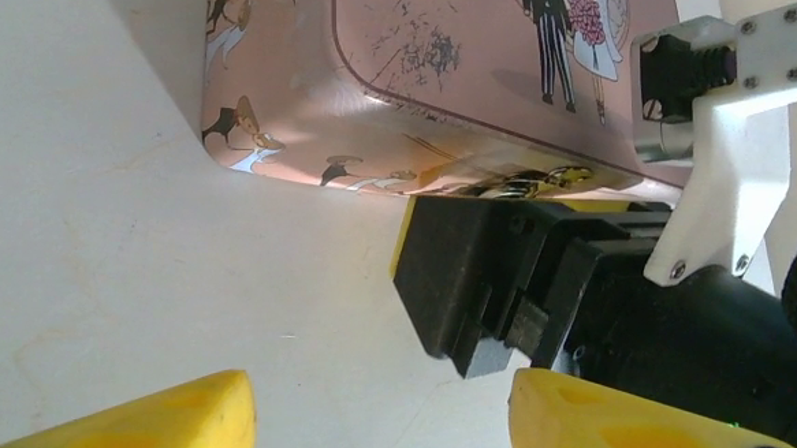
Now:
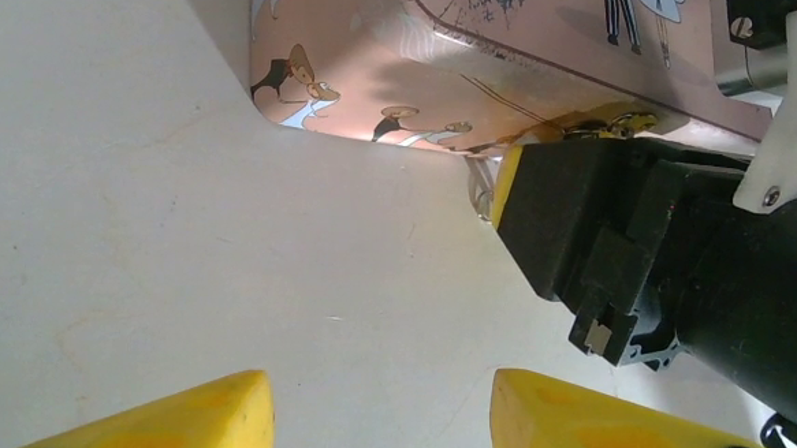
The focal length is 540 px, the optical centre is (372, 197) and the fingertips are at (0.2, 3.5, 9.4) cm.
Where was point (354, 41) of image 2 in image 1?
[293, 100]
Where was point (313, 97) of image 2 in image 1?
[259, 146]
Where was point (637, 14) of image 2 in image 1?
[573, 74]
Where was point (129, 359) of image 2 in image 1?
[84, 377]
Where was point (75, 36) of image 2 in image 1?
[37, 69]
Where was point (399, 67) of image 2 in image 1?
[337, 125]
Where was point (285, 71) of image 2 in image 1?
[232, 120]
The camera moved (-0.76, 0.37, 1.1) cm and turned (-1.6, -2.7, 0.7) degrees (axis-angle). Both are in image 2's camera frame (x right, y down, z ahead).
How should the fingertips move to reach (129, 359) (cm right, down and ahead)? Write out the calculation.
In image 1: (84, 377)
Lens distortion: small
With the camera's turn undone = (84, 377) rotated by (1.6, 2.7, -0.7) degrees = (120, 360)
Shift in x = 120 - 129 = -9 px, too small to triangulate
Estimated depth: about 15.2 cm
Right of the camera = (x - centre x) * depth / focal length = (129 - 372) * 15.2 / 540 = -6.8 cm
Down from the camera = (y - centre y) * depth / focal length = (359 - 197) * 15.2 / 540 = 4.6 cm
From the fingertips = (right, down, depth) - fingertips = (-6.8, 4.6, 15.2) - (0.2, 3.5, 9.4) = (-7.0, 1.1, 5.8) cm
If I closed now, would that point be between the fingertips? no
